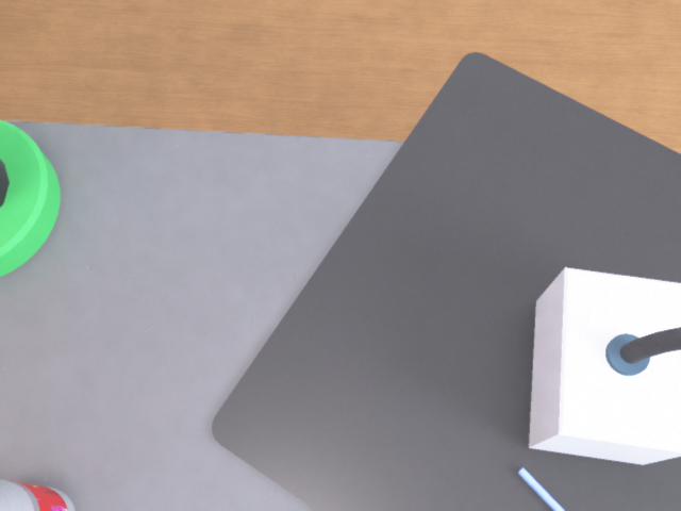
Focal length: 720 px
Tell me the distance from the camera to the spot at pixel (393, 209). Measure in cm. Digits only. 59.1
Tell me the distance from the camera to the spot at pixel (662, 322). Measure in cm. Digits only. 47.4
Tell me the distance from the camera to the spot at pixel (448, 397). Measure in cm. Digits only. 53.6
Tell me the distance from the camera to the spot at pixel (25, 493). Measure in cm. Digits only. 43.9
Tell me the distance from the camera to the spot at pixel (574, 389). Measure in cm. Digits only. 45.8
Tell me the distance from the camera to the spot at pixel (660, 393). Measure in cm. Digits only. 45.7
